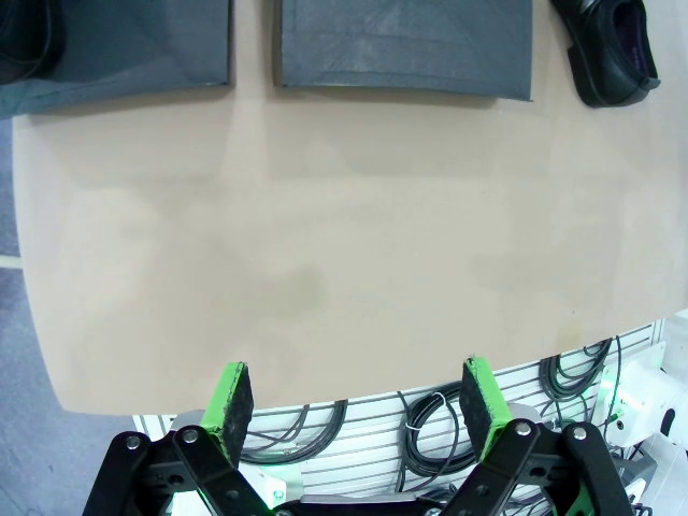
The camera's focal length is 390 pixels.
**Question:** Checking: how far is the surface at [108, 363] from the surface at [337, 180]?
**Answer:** 28.4 centimeters

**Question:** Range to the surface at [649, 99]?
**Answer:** 38.9 centimeters

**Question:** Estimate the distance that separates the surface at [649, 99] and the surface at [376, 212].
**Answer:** 44.6 centimeters

